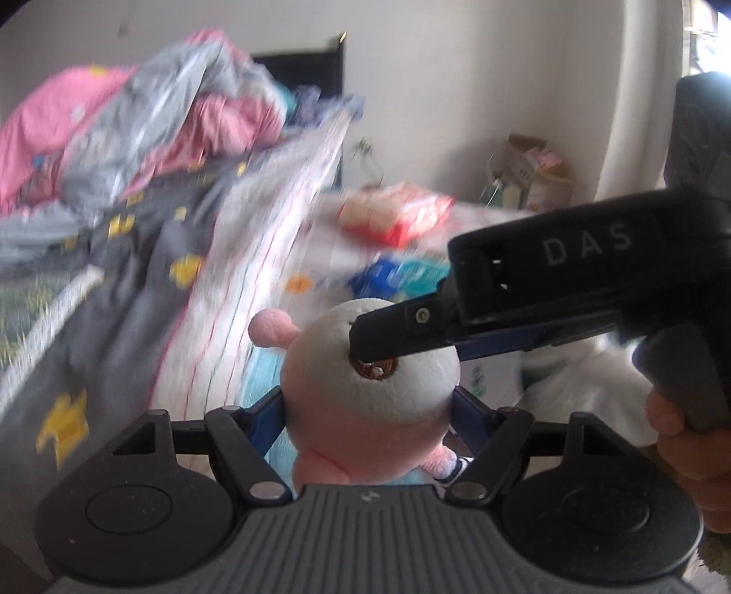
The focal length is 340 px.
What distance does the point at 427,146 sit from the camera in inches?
72.98

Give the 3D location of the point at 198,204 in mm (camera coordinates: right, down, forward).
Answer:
(-325, -202, 561)

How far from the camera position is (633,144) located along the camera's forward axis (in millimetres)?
1197

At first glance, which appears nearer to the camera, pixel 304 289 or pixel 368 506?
pixel 368 506

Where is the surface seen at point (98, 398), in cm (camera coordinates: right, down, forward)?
(-20.2, 6.4, 18.7)

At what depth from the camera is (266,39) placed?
1424 millimetres

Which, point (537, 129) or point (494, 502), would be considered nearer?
point (494, 502)

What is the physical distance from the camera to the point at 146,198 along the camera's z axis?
628 mm

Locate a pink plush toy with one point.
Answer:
[370, 379]

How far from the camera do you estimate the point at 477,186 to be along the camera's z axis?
6.516 ft

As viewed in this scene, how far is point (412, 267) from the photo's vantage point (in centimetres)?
40.4

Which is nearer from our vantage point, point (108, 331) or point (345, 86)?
point (108, 331)

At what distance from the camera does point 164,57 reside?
1.861 feet

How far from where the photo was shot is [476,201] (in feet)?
6.425

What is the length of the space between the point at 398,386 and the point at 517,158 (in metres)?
2.006

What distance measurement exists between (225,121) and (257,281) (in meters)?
0.811

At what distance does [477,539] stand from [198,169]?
1.005 metres

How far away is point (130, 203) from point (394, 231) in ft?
2.045
